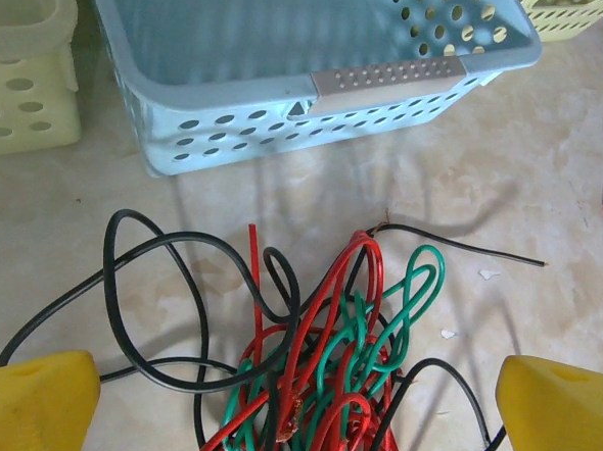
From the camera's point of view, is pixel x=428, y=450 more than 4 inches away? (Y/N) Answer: Y
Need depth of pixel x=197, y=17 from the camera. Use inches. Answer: roughly 9.4 inches
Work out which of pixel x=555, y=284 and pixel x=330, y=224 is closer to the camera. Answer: pixel x=330, y=224
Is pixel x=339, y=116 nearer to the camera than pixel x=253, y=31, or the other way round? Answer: pixel x=339, y=116
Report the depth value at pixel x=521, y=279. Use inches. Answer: roughly 10.4 inches
